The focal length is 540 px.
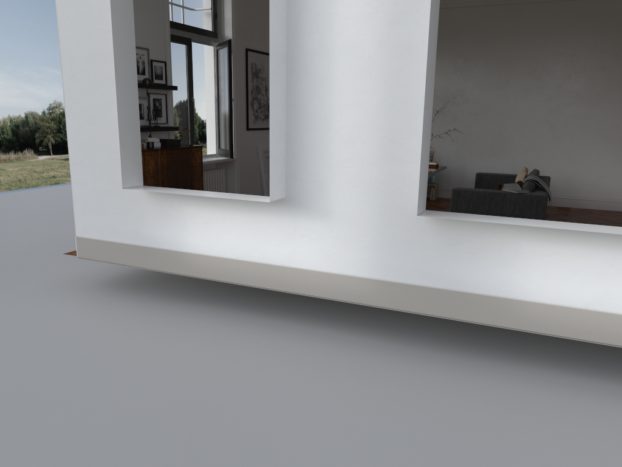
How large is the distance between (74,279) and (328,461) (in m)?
4.62

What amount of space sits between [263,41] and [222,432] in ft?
24.7

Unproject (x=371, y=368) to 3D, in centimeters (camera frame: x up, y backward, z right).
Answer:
(-101, -443, 50)

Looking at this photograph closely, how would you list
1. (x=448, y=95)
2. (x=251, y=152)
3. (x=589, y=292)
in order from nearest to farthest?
(x=589, y=292), (x=251, y=152), (x=448, y=95)

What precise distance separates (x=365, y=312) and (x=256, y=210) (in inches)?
64.7

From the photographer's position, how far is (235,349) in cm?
474

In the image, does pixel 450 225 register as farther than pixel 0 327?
No

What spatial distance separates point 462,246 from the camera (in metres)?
4.32

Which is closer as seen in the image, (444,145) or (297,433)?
(297,433)

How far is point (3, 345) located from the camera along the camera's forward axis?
4.73 metres

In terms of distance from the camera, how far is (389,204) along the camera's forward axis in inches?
177

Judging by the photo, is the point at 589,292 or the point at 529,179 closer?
the point at 589,292

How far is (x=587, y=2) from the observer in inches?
370

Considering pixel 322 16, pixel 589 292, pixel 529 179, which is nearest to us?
pixel 589 292

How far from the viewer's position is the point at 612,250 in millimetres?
3882

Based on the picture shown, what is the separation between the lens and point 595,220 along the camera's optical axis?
8903mm

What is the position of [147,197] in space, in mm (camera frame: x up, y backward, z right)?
(493, -5541, -1684)

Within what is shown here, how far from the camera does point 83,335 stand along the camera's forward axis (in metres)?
4.98

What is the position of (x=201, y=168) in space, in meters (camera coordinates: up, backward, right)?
(1.00, -7.03, -1.43)

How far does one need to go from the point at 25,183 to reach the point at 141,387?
260 inches

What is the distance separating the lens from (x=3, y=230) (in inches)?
363

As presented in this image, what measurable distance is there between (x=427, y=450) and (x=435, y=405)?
572mm

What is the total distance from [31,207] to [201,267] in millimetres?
7765
